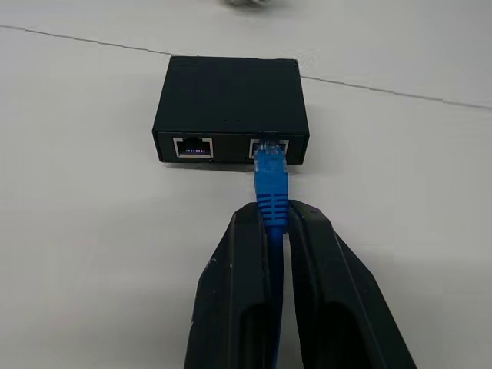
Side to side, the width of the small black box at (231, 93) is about 58 millimetres.
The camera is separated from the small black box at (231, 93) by 124 millimetres.
